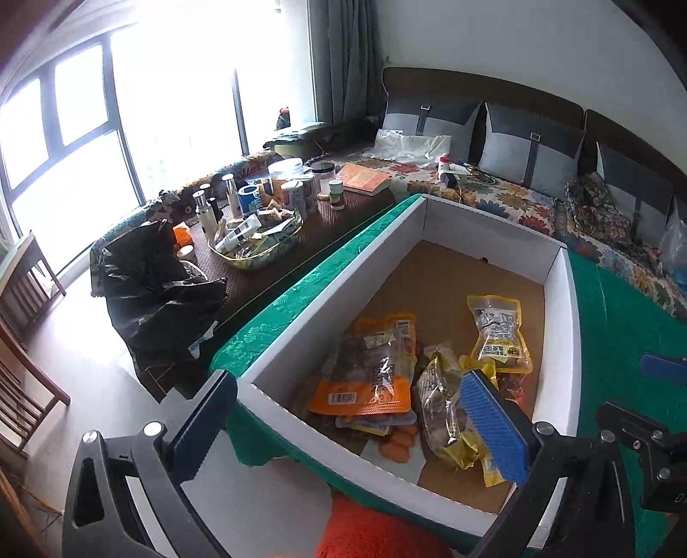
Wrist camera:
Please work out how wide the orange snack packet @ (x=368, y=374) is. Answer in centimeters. 11.0cm.
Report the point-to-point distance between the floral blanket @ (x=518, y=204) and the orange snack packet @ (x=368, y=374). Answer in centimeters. 100.4cm.
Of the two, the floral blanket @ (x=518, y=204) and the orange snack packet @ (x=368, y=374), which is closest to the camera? The orange snack packet.
